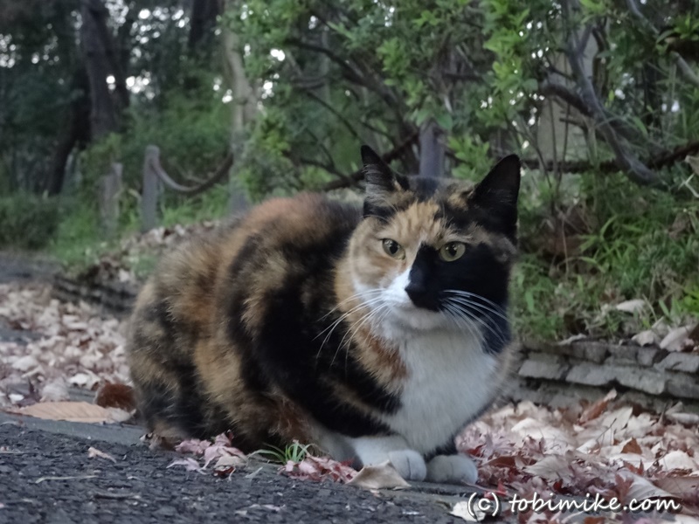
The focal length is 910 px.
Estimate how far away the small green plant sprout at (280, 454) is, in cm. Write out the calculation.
Opposite edges: (252, 454), (309, 445)
Actual span ≈ 18.5 cm
Span in pixels = sqrt((309 - 252)^2 + (454 - 445)^2) = 58 px
Distance = focal length * actual span / span in pixels = 910 * 18.5 / 58 = 290.3 cm
